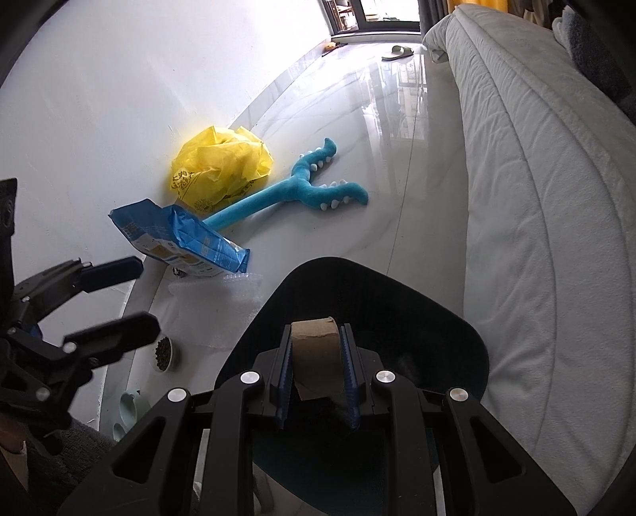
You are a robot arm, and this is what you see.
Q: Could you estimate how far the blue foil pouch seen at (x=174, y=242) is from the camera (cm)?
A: 39.8
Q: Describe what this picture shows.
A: A black gripper holds a small brown cardboard-like object over a dark bin, with a yellow plastic bag, a blue package and a blue tentacle-like toy on the floor beside a white wall, and a pale padded piece of furniture or bedding on the right.
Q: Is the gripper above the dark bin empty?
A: No, it's holding something
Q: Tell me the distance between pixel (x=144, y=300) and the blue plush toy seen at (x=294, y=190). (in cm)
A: 60.9
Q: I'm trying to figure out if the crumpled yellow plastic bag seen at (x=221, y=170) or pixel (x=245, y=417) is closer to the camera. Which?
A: pixel (x=245, y=417)
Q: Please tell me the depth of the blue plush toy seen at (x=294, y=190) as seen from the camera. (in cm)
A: 62.7
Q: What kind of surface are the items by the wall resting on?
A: A shiny, light-coloured tiled floor
